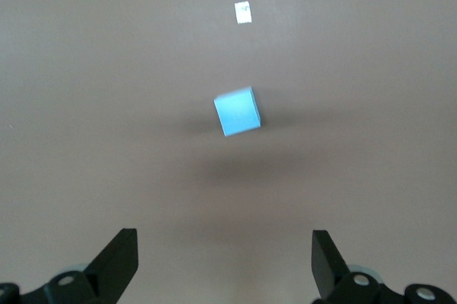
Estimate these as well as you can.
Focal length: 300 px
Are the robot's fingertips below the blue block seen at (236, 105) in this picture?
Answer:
Yes.
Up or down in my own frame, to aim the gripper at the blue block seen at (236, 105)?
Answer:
Up.
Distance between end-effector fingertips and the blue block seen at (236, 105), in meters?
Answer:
0.319 m.
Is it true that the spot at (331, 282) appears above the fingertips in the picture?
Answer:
No.
